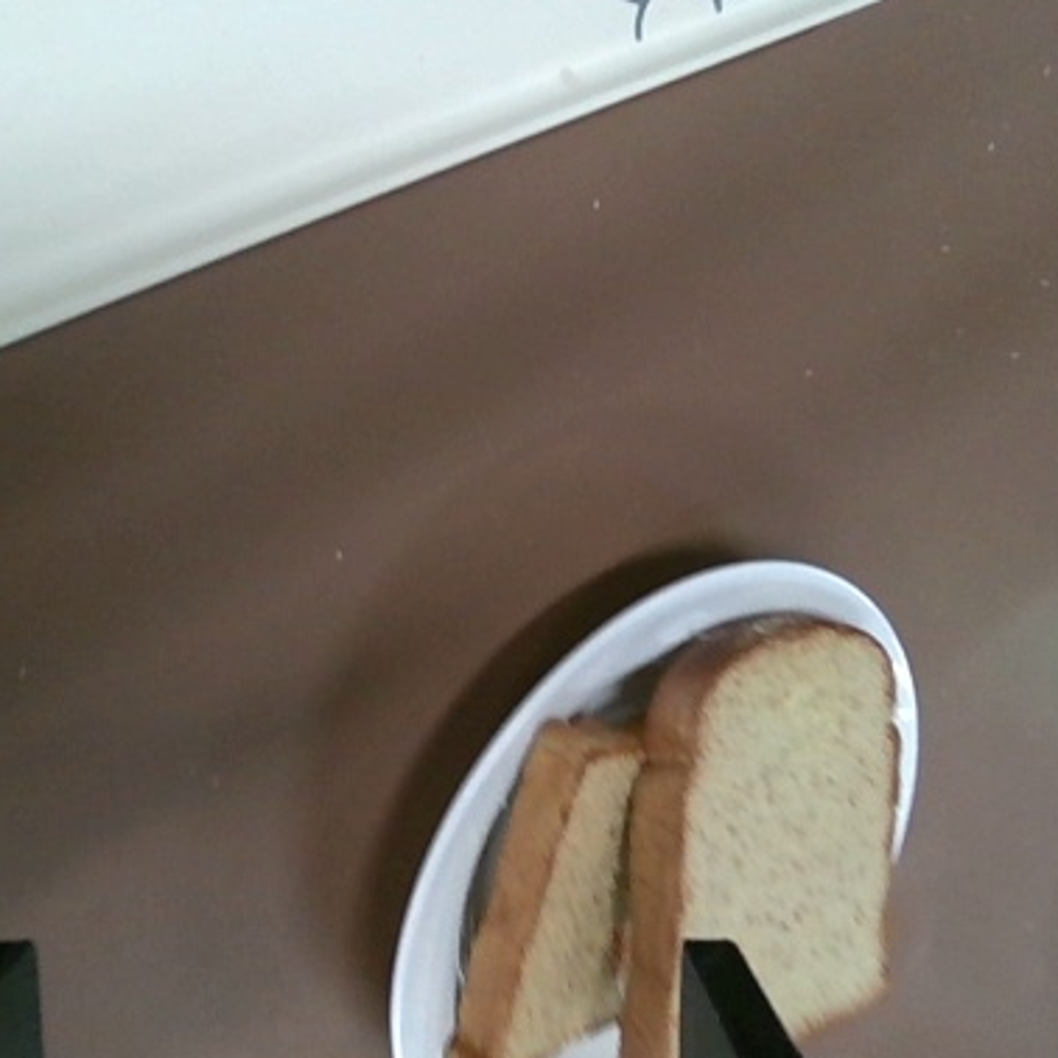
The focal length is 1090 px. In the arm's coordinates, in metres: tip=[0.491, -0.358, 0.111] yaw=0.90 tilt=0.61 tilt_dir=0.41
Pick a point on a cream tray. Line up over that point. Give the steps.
Cream tray: at (32, 121)
Going straight down, the gripper lands at: (128, 671)
Error right in the image: about -0.005 m
Error up in the image: about 0.122 m
Image right, in the arm's axes = (cos(yaw), sin(yaw)) = (cos(0.90), sin(0.90)) = (0.622, 0.783)
Image up, in the arm's axes = (-sin(yaw), cos(yaw)) = (-0.783, 0.622)
Move = error right * image right + error up * image up = -0.005 * (0.622, 0.783) + 0.122 * (-0.783, 0.622) = (-0.099, 0.072) m
New position = tip + move = (0.491, -0.358) + (-0.099, 0.072) = (0.392, -0.286) m
Length of the move = sqrt((-0.099)^2 + 0.072^2) = 0.122 m
Lined up already (within 0.02 m)? 0.122 >= 0.02, so no
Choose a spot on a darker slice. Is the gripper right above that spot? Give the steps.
Darker slice: at (538, 919)
Going straight down, the gripper lands at: (128, 671)
Error right in the image: about 0.093 m
Error up in the image: about -0.086 m
Image right, in the arm's axes = (cos(yaw), sin(yaw)) = (cos(0.90), sin(0.90)) = (0.622, 0.783)
Image up, in the arm's axes = (-sin(yaw), cos(yaw)) = (-0.783, 0.622)
Move = error right * image right + error up * image up = 0.093 * (0.622, 0.783) + (-0.086) * (-0.783, 0.622) = (0.125, 0.019) m
New position = tip + move = (0.491, -0.358) + (0.125, 0.019) = (0.616, -0.339) m
Length of the move = sqrt(0.125^2 + 0.019^2) = 0.126 m
Lined up (within 0.02 m)? 0.126 >= 0.02, so no
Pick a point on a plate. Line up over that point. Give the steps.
Plate: at (480, 911)
Going straight down, the gripper lands at: (128, 671)
Error right in the image: about 0.084 m
Error up in the image: about -0.090 m
Image right, in the arm's axes = (cos(yaw), sin(yaw)) = (cos(0.90), sin(0.90)) = (0.622, 0.783)
Image up, in the arm's axes = (-sin(yaw), cos(yaw)) = (-0.783, 0.622)
Move = error right * image right + error up * image up = 0.084 * (0.622, 0.783) + (-0.090) * (-0.783, 0.622) = (0.123, 0.010) m
New position = tip + move = (0.491, -0.358) + (0.123, 0.010) = (0.614, -0.348) m
Length of the move = sqrt(0.123^2 + 0.010^2) = 0.123 m
Lined up already (within 0.02 m)? 0.123 >= 0.02, so no
